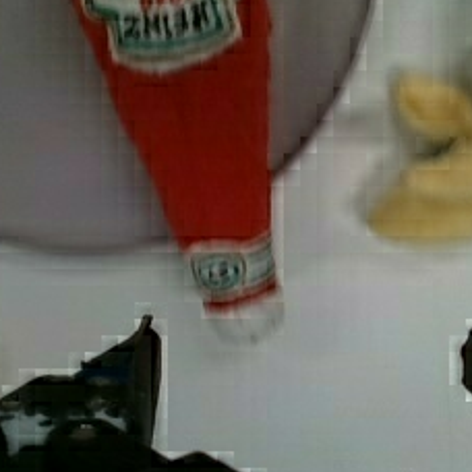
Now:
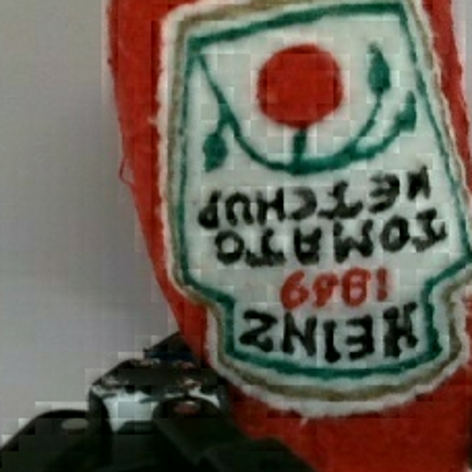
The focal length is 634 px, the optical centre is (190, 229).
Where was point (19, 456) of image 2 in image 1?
on the gripper
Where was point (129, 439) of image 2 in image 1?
on the gripper
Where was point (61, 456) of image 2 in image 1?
on the gripper
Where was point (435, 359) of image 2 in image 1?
moved
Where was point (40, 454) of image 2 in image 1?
on the gripper
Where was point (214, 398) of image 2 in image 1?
on the gripper
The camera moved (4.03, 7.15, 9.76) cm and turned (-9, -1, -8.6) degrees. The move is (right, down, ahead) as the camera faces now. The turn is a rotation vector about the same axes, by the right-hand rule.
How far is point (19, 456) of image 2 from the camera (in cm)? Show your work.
Match in image 1: it moves with the camera, so can't triangulate
Depth ≈ 9.4 cm
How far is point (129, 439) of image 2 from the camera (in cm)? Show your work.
Match in image 1: it moves with the camera, so can't triangulate
Depth ≈ 10.7 cm
